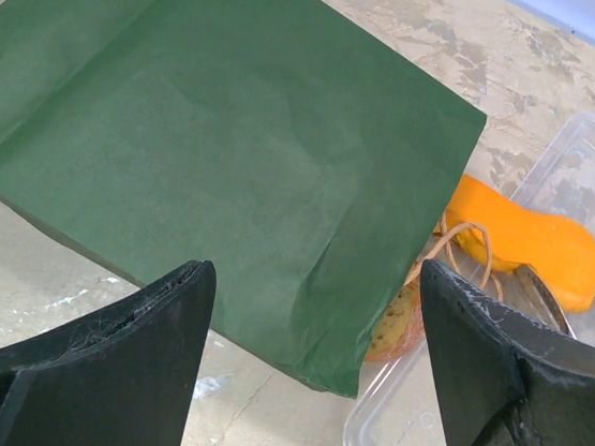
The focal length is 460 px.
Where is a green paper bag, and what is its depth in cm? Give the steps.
Pixel: (163, 103)
Opposite edges: (1, 6), (417, 252)
Span in the image = √((417 − 1)² + (252 − 6)²) = 483 px
Physical span ≈ 26.3 cm
Depth = focal length × physical span / span in the image = 460 × 26.3 / 483 = 25.0 cm
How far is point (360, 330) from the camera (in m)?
0.24
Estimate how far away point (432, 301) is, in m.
0.13
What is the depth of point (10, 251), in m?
0.31
